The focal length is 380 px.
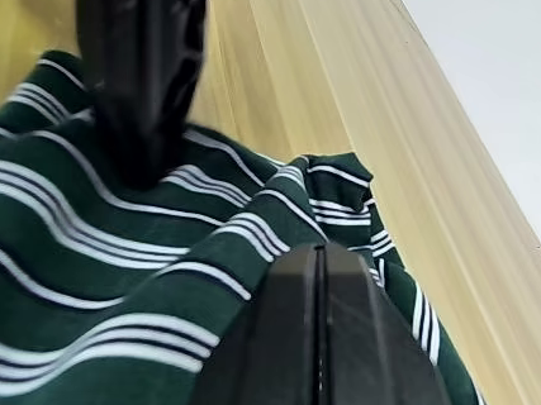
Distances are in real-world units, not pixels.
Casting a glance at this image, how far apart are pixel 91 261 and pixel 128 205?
0.023 meters

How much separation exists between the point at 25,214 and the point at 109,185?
2.8cm

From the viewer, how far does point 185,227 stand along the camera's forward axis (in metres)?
0.141

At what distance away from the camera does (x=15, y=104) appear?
0.135 metres

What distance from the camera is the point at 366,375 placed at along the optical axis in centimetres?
5.6

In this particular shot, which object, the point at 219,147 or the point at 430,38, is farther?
the point at 430,38

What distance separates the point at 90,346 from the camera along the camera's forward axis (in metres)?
0.099

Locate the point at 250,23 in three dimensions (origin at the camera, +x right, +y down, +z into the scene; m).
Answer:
(-0.015, -0.139, 0.309)

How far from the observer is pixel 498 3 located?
57.5cm

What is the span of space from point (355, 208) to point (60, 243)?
0.142m

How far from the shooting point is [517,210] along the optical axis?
0.538m

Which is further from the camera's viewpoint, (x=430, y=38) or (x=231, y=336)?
(x=430, y=38)

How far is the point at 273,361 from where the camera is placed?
0.059 m

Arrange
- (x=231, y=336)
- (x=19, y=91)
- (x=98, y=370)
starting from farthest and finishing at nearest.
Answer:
1. (x=19, y=91)
2. (x=98, y=370)
3. (x=231, y=336)

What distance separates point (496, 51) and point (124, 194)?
0.623m

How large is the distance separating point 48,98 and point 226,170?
68 mm

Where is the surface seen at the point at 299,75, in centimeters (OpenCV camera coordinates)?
(2.4, -10.2, 31.7)

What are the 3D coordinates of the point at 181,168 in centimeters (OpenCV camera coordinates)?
(-3.5, -1.3, 15.5)

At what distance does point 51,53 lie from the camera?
0.155 meters

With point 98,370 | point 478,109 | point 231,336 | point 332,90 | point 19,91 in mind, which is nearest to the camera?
point 231,336

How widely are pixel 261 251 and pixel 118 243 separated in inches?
1.86

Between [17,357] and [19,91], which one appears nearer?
[17,357]

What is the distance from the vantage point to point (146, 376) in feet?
0.314
